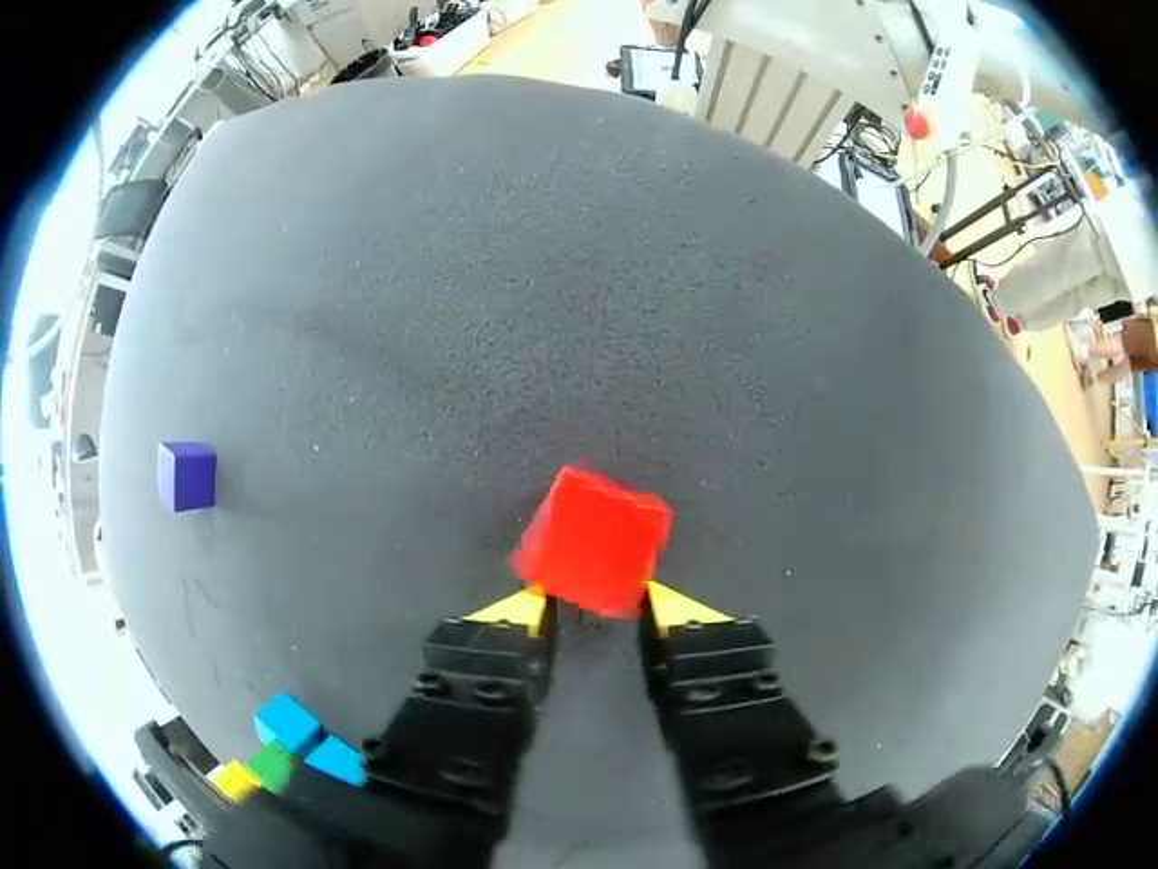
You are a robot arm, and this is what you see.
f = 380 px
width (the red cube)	3.2 cm
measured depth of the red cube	8.8 cm
